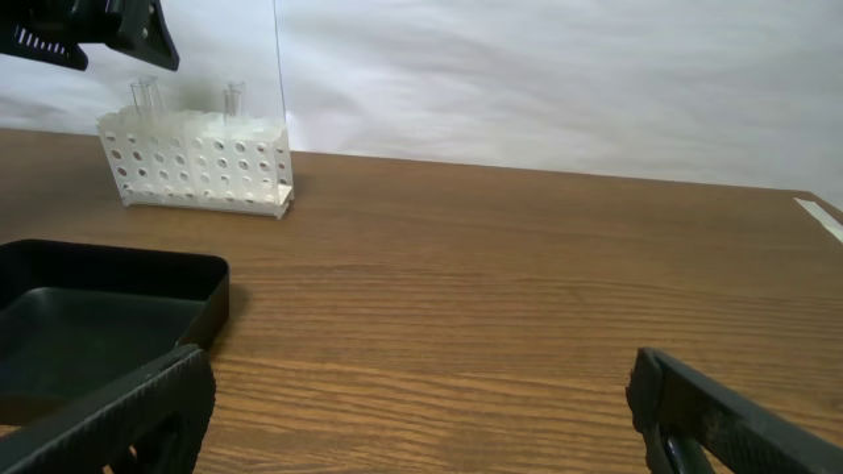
If the gripper moves 40 cm in the direction it points, is it still short of the tray at <91, 323>, or not?
A: No
B: Yes
Answer: A: No
Say whether the tray at <91, 323> is left of the gripper.
A: Yes
B: No
Answer: A: Yes
